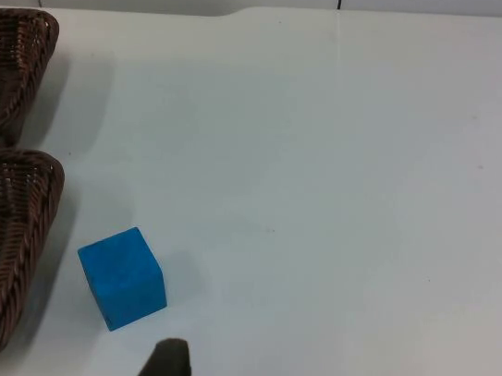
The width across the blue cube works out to 5 centimetres.
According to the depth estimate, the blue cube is 41 centimetres from the camera.
